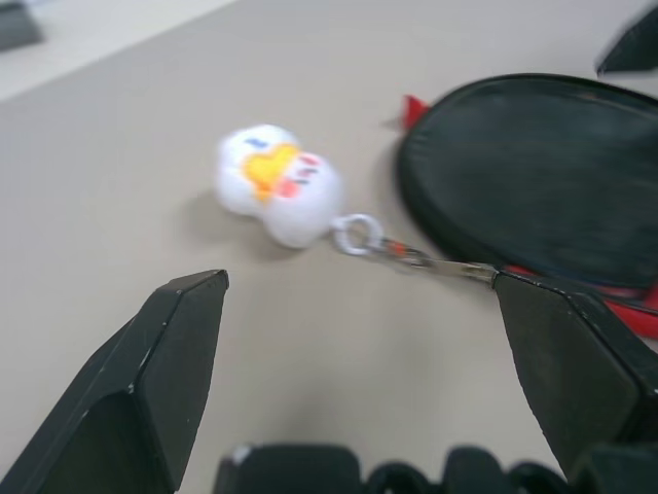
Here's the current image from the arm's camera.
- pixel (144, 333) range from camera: 2.6 in
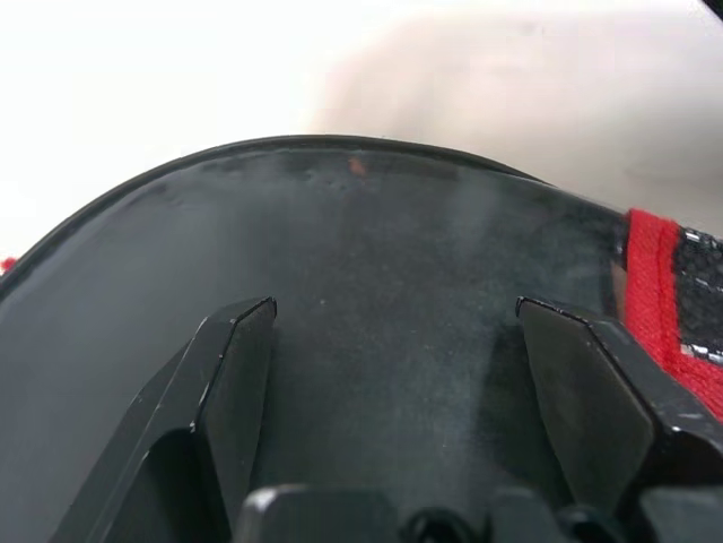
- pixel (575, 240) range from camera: 5.0 in
